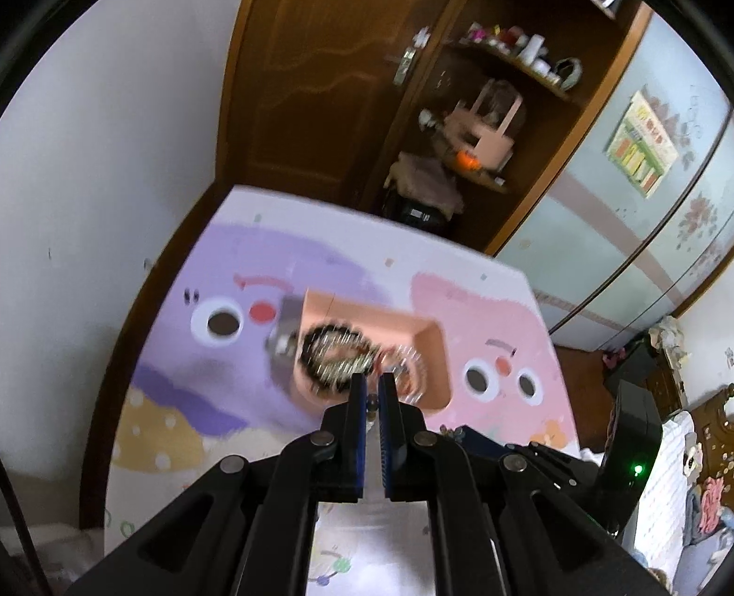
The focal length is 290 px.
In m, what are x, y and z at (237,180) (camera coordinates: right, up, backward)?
(-0.735, 0.674, -1.427)

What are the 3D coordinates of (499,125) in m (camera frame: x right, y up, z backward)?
(0.456, 0.603, -0.793)

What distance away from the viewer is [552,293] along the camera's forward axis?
1.204m

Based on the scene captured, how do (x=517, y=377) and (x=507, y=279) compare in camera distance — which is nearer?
(x=517, y=377)

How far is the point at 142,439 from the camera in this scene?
0.640 feet

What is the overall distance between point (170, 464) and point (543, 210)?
45.09 inches

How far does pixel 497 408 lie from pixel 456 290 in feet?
0.709

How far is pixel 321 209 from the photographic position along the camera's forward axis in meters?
0.505

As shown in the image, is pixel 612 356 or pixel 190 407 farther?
pixel 612 356

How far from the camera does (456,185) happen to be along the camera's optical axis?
1.250m

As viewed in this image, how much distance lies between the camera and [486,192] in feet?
3.337

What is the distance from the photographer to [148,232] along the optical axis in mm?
842

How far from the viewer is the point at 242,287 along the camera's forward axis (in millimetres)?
350

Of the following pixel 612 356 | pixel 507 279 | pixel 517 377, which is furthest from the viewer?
pixel 612 356

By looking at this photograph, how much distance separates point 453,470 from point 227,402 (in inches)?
10.49

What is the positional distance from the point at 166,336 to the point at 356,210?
1.453 metres

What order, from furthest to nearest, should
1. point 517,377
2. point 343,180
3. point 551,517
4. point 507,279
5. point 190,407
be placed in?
point 343,180 > point 507,279 > point 517,377 > point 190,407 > point 551,517

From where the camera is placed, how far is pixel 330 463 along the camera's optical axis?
7.0 cm

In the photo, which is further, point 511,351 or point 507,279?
point 507,279

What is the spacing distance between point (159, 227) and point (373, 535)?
1235 mm

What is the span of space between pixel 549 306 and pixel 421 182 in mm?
903

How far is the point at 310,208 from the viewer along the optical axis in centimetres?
49.6

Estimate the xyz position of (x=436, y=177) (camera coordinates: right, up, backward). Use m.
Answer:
(0.317, 0.557, -1.216)
